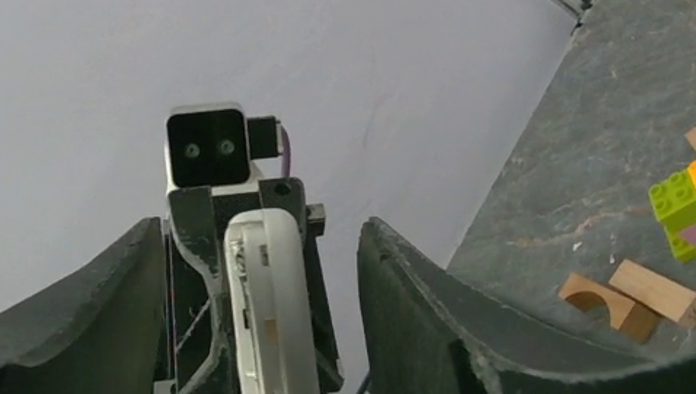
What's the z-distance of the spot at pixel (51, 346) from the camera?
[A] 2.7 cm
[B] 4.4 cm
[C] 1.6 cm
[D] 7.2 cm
[D]
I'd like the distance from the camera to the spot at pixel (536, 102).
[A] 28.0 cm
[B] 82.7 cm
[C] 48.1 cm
[B]
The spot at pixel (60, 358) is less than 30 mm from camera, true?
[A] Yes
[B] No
[B]
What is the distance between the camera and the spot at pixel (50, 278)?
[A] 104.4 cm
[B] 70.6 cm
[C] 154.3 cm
[B]
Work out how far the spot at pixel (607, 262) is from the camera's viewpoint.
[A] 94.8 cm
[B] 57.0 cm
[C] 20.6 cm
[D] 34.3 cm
[B]
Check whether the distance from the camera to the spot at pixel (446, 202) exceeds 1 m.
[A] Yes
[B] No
[B]
